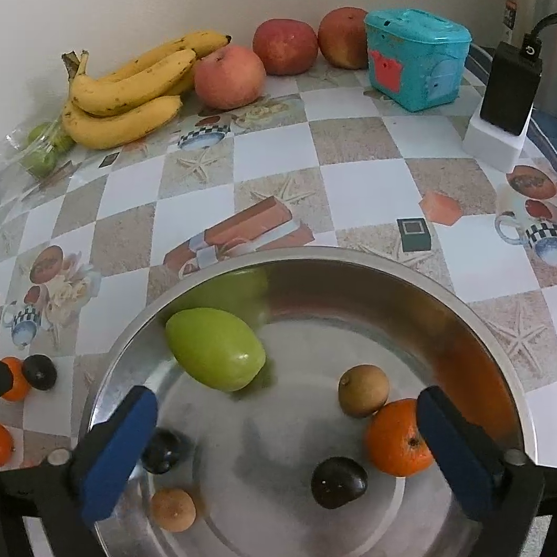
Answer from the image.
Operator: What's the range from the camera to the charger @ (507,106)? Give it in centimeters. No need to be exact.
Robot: 17 centimeters
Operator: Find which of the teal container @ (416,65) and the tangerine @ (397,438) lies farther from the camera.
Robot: the teal container
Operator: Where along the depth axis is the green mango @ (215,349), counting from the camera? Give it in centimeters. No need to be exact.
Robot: 15 centimeters
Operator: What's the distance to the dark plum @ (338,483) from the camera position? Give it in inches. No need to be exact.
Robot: 5 inches
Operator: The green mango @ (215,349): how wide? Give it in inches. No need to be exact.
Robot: 2 inches
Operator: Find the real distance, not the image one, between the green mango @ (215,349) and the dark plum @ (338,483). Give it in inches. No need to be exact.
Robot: 3 inches
